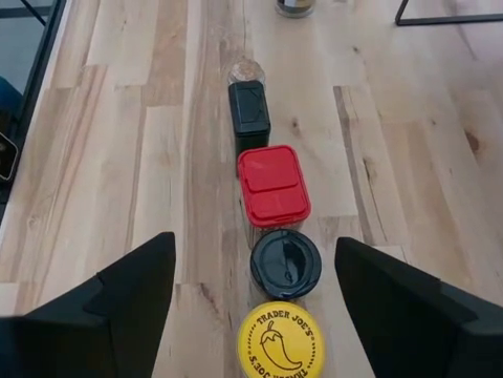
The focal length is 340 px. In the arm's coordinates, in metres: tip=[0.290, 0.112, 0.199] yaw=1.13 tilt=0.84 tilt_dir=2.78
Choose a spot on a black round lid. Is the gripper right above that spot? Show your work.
Black round lid: at (285, 261)
Spot straight below the gripper: (259, 302)
Offset right in the image ≈ 0.017 m
Offset up in the image ≈ 0.025 m
Image right, in the arm's axes = (cos(yaw), sin(yaw)) = (cos(1.13), sin(1.13)) = (0.427, 0.904)
Image up, in the arm's axes = (-sin(yaw), cos(yaw)) = (-0.904, 0.427)
Move = offset right × image right + offset up × image up = 0.017 × (0.427, 0.904) + 0.025 × (-0.904, 0.427) = (-0.015, 0.026) m
Goal = tip + move = (0.290, 0.112) + (-0.015, 0.026) = (0.275, 0.138) m
Distance to move = √((-0.015)² + 0.026²) = 0.030 m
Lined up (within 0.02 m)? 0.030 ≥ 0.02, so no
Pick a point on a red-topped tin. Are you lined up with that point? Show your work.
Red-topped tin: at (277, 201)
Spot straight below the gripper: (259, 302)
Offset right in the image ≈ 0.017 m
Offset up in the image ≈ 0.077 m
Image right, in the arm's axes = (cos(yaw), sin(yaw)) = (cos(1.13), sin(1.13)) = (0.427, 0.904)
Image up, in the arm's axes = (-sin(yaw), cos(yaw)) = (-0.904, 0.427)
Move = offset right × image right + offset up × image up = 0.017 × (0.427, 0.904) + 0.077 × (-0.904, 0.427) = (-0.062, 0.048) m
Goal = tip + move = (0.290, 0.112) + (-0.062, 0.048) = (0.228, 0.160) m
Distance to move = √((-0.062)² + 0.048²) = 0.078 m
Lined up (within 0.02 m)? 0.078 ≥ 0.02, so no
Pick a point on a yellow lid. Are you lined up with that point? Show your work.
Yellow lid: at (281, 341)
Spot straight below the gripper: (259, 302)
Offset right in the image ≈ 0.011 m
Offset up in the image ≈ -0.021 m
Image right, in the arm's axes = (cos(yaw), sin(yaw)) = (cos(1.13), sin(1.13)) = (0.427, 0.904)
Image up, in the arm's axes = (-sin(yaw), cos(yaw)) = (-0.904, 0.427)
Move = offset right × image right + offset up × image up = 0.011 × (0.427, 0.904) + (-0.021) × (-0.904, 0.427) = (0.024, 0.001) m
Goal = tip + move = (0.290, 0.112) + (0.024, 0.001) = (0.314, 0.113) m
Distance to move = √(0.024² + 0.001²) = 0.024 m
Lined up (within 0.02 m)? 0.024 ≥ 0.02, so no
